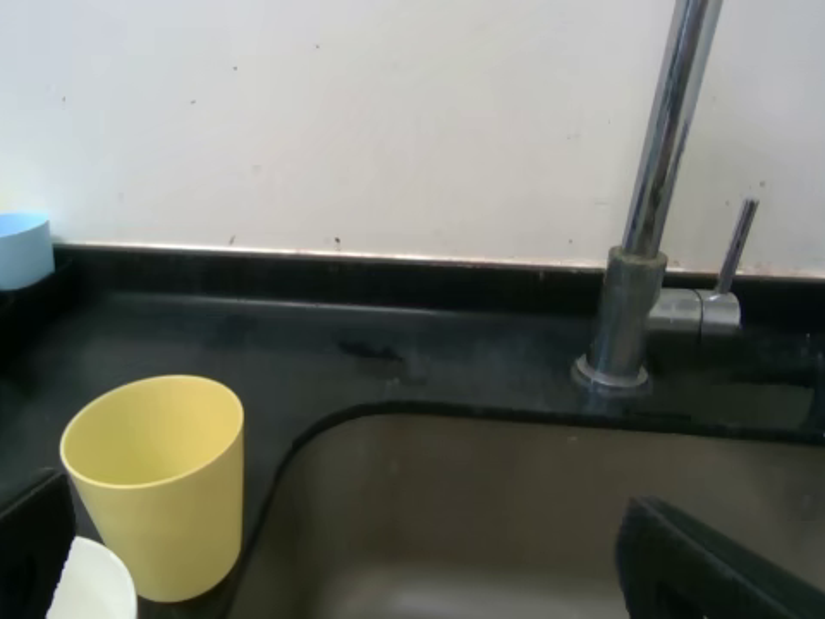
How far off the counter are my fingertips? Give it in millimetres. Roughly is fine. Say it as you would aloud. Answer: One hundred sixty-seven millimetres.
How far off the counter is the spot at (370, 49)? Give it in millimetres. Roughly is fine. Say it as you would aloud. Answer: Two hundred twenty-one millimetres.
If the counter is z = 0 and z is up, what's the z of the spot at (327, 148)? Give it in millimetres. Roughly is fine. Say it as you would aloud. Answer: One hundred forty-four millimetres.
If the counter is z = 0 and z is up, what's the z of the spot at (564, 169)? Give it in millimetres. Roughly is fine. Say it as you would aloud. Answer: One hundred twenty-eight millimetres.
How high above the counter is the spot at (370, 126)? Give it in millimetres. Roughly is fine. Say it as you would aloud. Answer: One hundred sixty-two millimetres.
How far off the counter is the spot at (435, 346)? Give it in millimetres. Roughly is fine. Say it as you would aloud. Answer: Zero millimetres.
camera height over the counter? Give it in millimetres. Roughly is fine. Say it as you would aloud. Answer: Two hundred forty-three millimetres.
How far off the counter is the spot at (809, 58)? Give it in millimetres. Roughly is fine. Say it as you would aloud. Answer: Two hundred nine millimetres.
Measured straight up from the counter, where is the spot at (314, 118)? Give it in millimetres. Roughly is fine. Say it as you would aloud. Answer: One hundred sixty-nine millimetres.
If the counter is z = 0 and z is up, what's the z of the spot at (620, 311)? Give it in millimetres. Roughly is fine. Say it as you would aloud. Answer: Fifty-eight millimetres.
